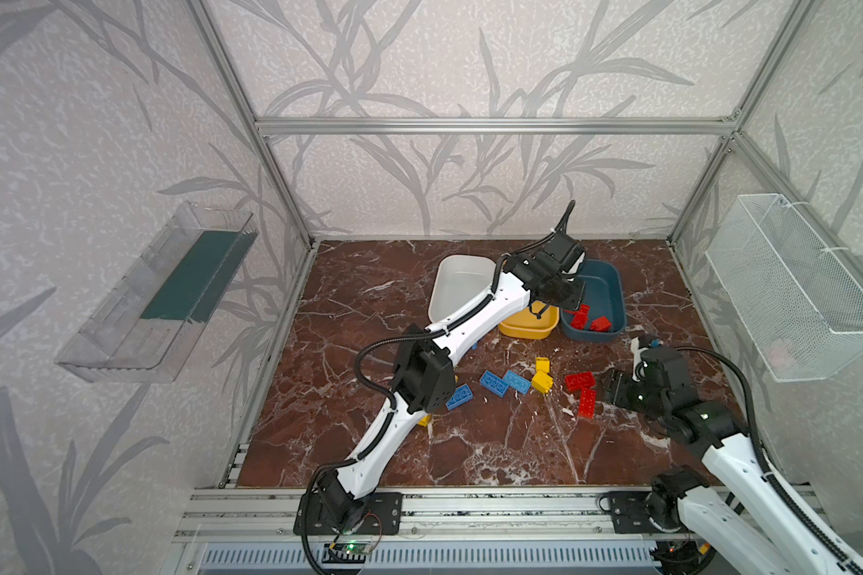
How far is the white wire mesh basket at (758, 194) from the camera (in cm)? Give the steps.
True size: about 9.6 cm
Edges: (735, 194), (781, 193)
Apparent size = sqrt((781 - 735)^2 + (194 - 193)^2) = 46 px
Focal length: about 390 px
Distance from the camera = focal length * true size / apparent size = 390 * 9.6 / 46 = 81.4 cm
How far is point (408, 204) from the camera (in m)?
1.18
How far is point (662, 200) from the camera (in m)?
1.17
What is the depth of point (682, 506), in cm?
62.6
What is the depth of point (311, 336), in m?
1.01
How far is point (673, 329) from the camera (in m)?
1.02
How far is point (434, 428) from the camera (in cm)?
86.0
